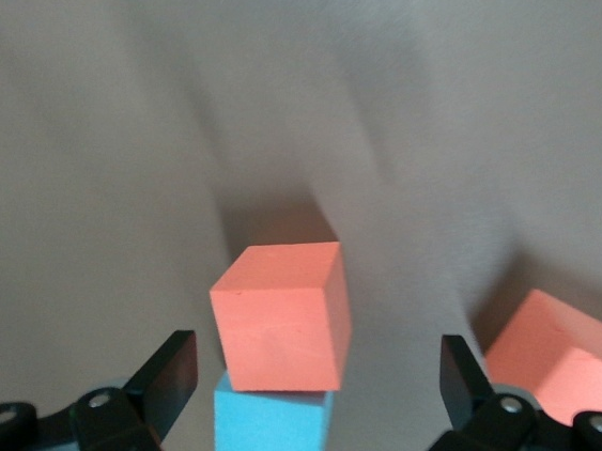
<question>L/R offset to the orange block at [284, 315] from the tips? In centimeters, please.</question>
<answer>Estimate: 2.0 cm left.</answer>
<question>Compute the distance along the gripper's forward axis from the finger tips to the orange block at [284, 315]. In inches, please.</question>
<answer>I'd say 1.7 in.</answer>
